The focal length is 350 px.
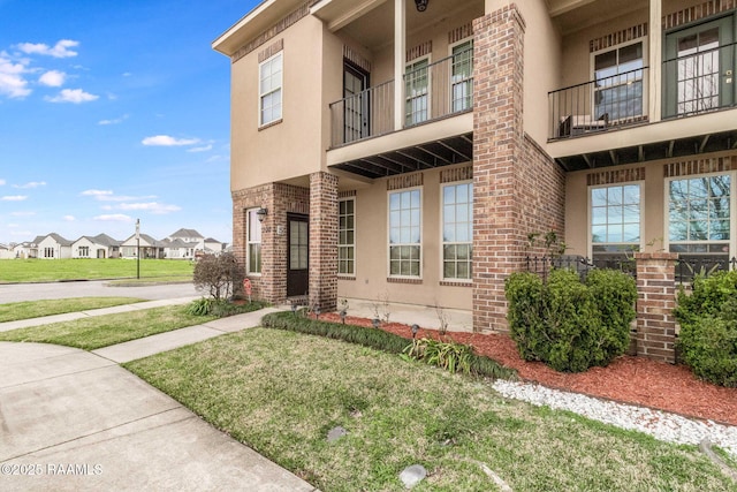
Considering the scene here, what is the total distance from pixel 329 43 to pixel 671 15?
6.94 m

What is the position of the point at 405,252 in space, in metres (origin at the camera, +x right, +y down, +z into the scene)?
(0.98, 0.18, 9.08)

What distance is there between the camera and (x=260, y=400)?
3.53m

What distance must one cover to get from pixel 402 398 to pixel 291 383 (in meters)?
1.30

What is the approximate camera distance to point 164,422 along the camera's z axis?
315 cm

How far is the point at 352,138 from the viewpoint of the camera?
29.0ft

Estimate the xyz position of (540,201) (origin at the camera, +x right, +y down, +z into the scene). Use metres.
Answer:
(3.18, -0.83, 6.39)

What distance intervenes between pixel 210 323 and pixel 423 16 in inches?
330

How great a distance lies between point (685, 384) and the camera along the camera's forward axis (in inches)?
141

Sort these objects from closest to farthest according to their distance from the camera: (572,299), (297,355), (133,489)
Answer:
(133,489)
(572,299)
(297,355)

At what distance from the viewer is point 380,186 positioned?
9.52 meters

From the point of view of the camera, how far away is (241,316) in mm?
7637

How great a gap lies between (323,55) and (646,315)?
7690 mm

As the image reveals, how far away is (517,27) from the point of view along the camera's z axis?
5.47 metres

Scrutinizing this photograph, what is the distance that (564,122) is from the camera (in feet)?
23.8

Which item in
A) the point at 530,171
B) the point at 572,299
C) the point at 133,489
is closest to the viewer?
the point at 133,489

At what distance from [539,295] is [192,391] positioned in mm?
4106

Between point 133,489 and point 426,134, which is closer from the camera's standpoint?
point 133,489

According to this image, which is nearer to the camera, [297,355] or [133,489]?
[133,489]

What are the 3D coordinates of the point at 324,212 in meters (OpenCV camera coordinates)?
(-1.02, -0.77, 7.98)

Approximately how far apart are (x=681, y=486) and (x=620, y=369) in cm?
214

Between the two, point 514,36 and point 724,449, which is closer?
point 724,449

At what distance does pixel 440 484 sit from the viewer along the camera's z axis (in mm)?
2219
